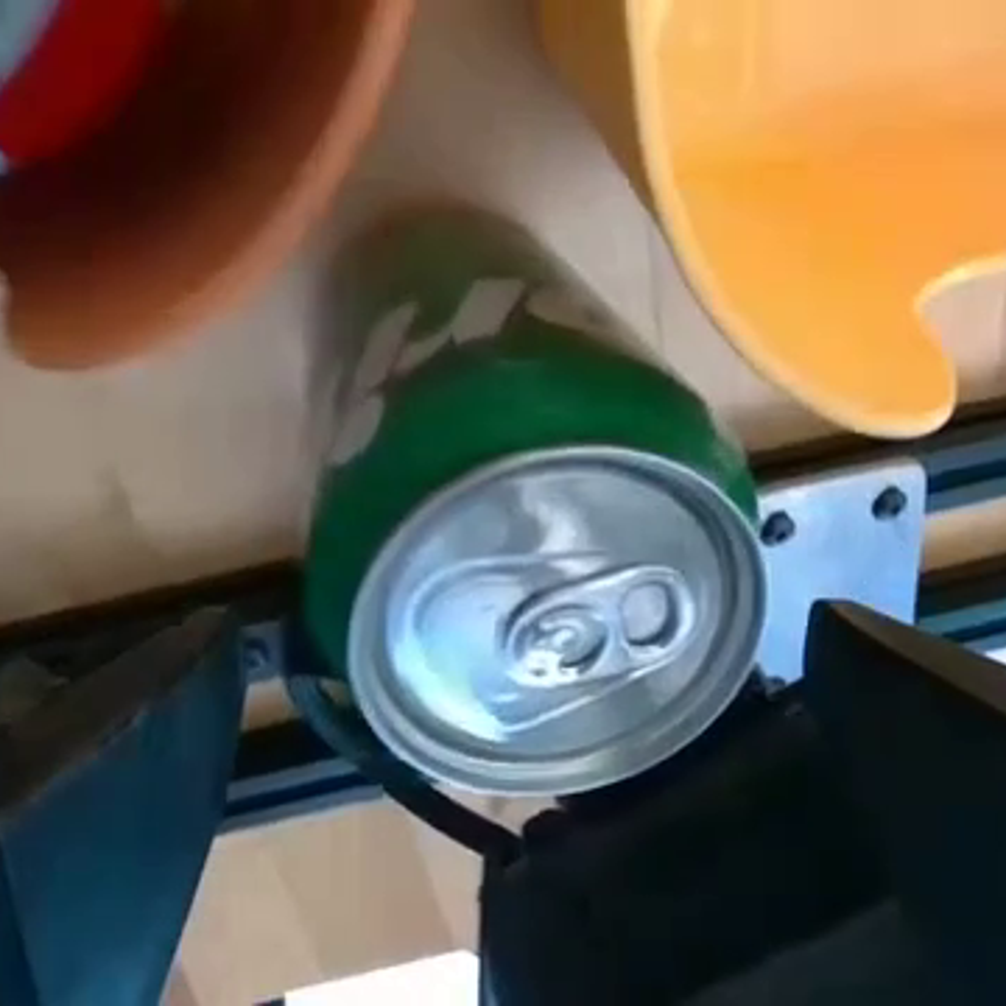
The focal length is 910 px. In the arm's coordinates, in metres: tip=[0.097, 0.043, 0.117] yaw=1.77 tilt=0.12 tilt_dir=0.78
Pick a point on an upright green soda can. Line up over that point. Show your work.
Upright green soda can: pixel (532, 604)
Spot straight below the gripper: (460, 351)
Offset right in the picture: about 0.001 m
Offset up in the picture: about 0.001 m
Picture right, in the arm's axes = (cos(yaw), sin(yaw)) = (cos(1.77), sin(1.77)) = (-0.198, 0.980)
Picture up, in the arm's axes = (-sin(yaw), cos(yaw)) = (-0.980, -0.198)
Move = offset right * picture right + offset up * picture up = 0.001 * (-0.198, 0.980) + 0.001 * (-0.980, -0.198) = (-0.001, 0.001) m
Target = tip + move = (0.097, 0.043) + (-0.001, 0.001) = (0.096, 0.044) m
Distance to move = sqrt((-0.001)^2 + 0.001^2) = 0.001 m
Already lined up (within 0.02 m)? 0.001 < 0.02, so yes
